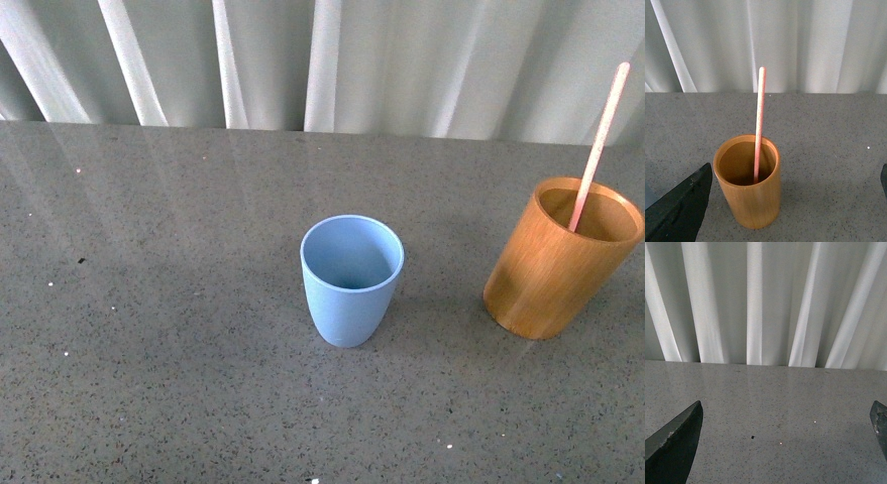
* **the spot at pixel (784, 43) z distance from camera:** 46.7 cm
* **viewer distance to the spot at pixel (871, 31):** 43.1 cm
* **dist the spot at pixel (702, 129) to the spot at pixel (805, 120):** 23.6 cm
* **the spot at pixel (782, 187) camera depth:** 35.6 cm
